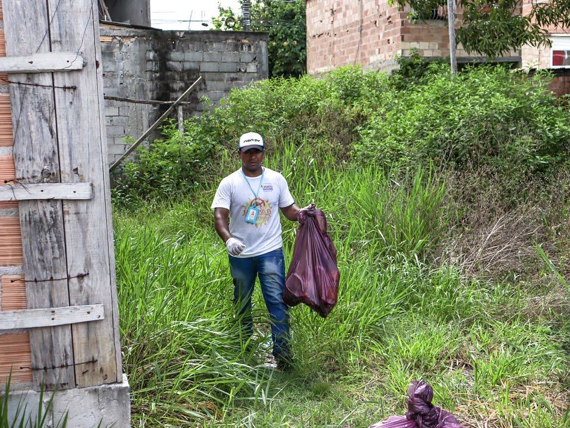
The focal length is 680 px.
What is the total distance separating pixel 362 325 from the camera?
16.5ft

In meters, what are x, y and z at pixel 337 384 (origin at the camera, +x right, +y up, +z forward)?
(0.34, -1.11, 4.43)

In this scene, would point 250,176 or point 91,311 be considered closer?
point 91,311

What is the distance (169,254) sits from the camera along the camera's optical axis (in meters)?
5.39

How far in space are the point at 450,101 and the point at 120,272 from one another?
197 inches

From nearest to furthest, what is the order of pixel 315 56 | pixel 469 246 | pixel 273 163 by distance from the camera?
1. pixel 469 246
2. pixel 273 163
3. pixel 315 56

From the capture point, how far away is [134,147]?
11.4 meters

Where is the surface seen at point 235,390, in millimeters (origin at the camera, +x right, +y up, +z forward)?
(-287, -1026, 3983)

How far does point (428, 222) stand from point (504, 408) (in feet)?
8.88

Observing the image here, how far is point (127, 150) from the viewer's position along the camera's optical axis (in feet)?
40.1

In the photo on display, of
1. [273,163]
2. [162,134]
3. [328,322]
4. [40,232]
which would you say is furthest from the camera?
[162,134]

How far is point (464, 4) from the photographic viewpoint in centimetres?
1085

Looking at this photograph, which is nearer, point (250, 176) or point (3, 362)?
point (3, 362)

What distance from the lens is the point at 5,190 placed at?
3124 mm

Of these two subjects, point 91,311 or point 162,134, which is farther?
point 162,134

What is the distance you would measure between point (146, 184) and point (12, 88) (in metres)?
7.53

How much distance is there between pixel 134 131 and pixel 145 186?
2161mm

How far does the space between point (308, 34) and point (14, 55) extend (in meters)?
15.3

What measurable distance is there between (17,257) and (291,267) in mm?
1826

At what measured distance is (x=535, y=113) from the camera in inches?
314

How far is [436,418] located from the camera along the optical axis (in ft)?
11.0

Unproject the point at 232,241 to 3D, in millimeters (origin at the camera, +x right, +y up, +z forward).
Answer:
(-326, -171, 4275)

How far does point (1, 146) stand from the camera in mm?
3150
